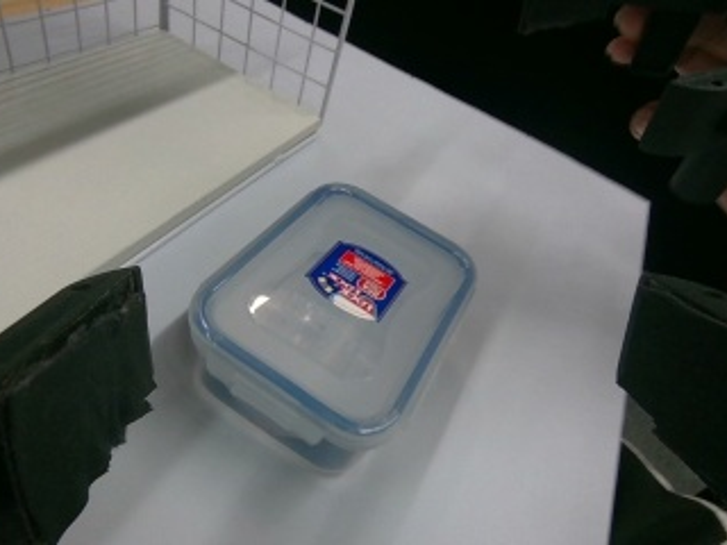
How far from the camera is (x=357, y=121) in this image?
1.326 ft

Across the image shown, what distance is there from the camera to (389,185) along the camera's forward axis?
1.175ft

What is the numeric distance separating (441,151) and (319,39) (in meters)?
0.182

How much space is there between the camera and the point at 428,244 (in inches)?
9.77

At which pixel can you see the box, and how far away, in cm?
(335,312), 19.9 cm

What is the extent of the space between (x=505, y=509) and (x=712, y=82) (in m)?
0.180

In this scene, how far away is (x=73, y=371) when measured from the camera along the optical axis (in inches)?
2.54

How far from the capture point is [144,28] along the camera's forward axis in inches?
14.84

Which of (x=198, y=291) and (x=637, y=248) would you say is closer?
(x=198, y=291)

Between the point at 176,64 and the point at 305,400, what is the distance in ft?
0.969

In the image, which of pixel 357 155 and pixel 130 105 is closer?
pixel 130 105

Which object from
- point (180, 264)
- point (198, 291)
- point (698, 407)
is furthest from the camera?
point (180, 264)

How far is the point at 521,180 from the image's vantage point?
0.418 metres

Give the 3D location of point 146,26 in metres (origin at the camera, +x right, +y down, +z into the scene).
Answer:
(-0.173, -0.196, 0.381)

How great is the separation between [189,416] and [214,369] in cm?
3.7

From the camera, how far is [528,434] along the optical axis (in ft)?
0.820

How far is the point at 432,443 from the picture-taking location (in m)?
0.231

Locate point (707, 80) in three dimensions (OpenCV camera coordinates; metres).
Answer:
(0.097, -0.054, 0.144)
